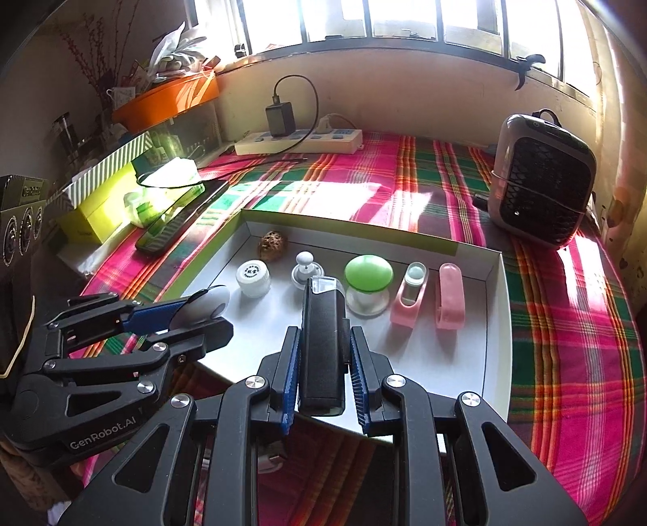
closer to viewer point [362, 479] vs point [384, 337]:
point [362, 479]
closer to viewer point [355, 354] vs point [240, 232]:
point [355, 354]
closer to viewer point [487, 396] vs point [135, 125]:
point [487, 396]
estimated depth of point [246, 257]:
24 centimetres
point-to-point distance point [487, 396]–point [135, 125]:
70 centimetres
